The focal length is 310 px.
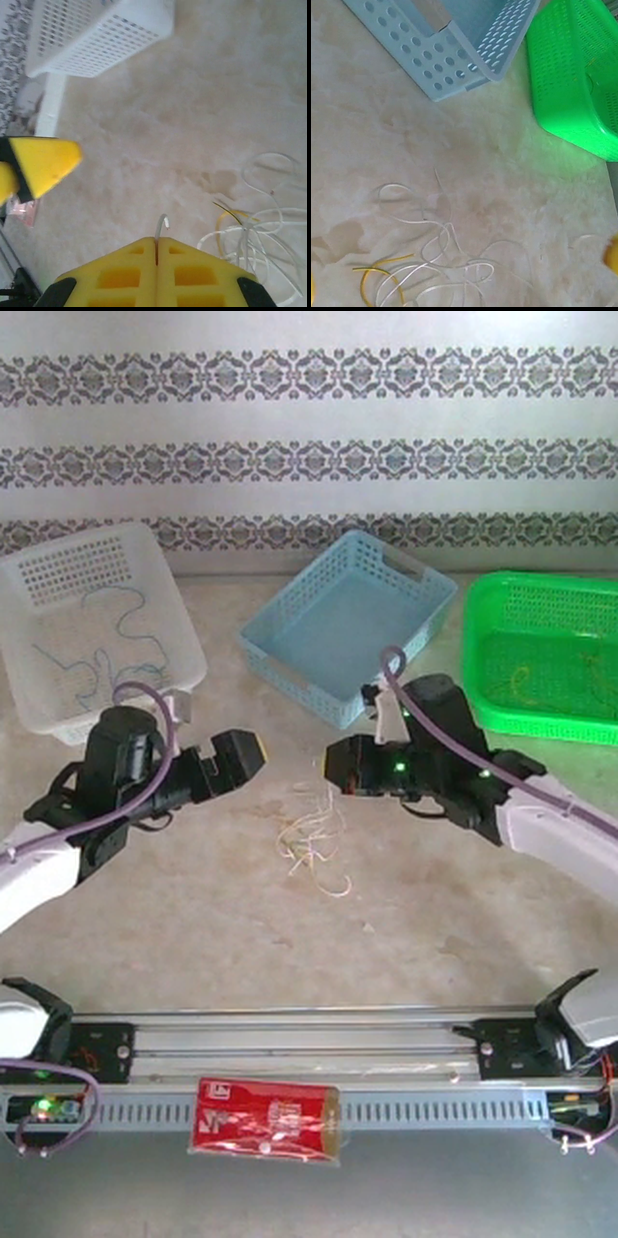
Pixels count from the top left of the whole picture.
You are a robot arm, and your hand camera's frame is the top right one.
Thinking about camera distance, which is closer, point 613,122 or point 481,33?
point 481,33

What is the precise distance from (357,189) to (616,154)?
47.9cm

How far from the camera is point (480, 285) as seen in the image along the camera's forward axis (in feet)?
1.02

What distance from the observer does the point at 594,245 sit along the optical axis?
52.5 cm

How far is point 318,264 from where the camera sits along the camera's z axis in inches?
8.11

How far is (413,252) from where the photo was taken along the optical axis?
26.2 cm

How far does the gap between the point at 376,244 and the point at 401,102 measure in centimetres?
13.0

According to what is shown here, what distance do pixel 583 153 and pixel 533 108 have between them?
173 mm

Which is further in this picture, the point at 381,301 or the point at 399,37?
the point at 399,37

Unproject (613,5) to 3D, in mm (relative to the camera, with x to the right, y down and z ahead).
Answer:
(346, -344, 728)

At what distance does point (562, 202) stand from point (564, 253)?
0.08 metres

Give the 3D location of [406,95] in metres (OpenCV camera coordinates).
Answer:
(-0.055, -0.055, 0.300)

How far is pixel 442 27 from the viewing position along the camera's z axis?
23.5 centimetres

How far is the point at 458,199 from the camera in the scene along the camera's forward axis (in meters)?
0.32

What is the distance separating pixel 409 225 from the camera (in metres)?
0.27

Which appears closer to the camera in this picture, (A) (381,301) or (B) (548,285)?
(A) (381,301)

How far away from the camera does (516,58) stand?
0.48m
